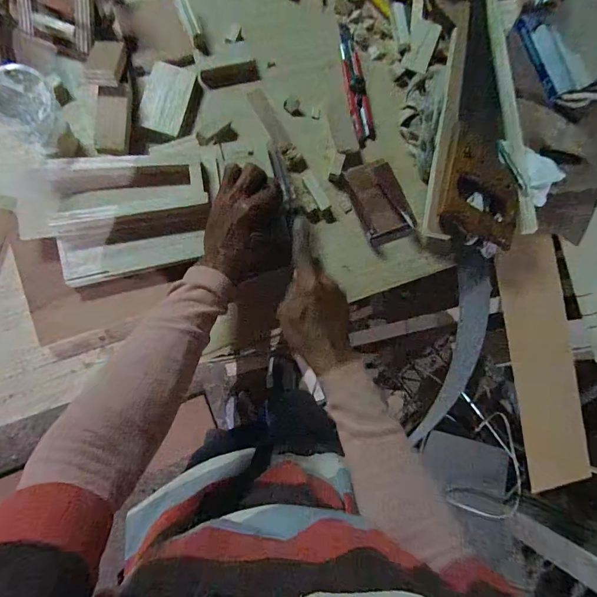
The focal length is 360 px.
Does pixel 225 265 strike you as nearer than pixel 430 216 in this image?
Yes

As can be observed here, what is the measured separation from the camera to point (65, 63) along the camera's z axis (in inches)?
19.29

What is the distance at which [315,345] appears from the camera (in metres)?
0.374

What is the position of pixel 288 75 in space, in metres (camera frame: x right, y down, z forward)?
(-0.015, -0.320, 0.523)

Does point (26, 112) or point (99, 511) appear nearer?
point (99, 511)

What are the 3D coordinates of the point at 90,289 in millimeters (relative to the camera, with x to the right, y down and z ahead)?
(-243, -11, 425)

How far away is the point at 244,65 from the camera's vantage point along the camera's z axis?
512 mm

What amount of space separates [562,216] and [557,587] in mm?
1075

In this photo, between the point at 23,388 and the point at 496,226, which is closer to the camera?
the point at 23,388

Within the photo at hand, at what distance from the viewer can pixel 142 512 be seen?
45.4cm

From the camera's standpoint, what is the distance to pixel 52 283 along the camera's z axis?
418mm

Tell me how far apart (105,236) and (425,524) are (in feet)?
1.446

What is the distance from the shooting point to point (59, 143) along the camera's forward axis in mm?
440

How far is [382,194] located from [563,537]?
0.850 metres

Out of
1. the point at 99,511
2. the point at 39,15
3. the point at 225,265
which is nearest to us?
the point at 99,511

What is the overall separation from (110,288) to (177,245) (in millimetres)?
95

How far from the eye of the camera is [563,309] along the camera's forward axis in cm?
55.3

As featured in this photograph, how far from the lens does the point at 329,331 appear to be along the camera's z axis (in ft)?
1.240

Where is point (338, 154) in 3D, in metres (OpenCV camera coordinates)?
(0.056, -0.201, 0.508)

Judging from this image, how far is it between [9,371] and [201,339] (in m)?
0.254

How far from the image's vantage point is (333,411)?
0.361 metres

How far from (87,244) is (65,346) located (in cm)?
12.6

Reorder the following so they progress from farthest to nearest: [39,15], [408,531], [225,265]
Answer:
[39,15], [225,265], [408,531]
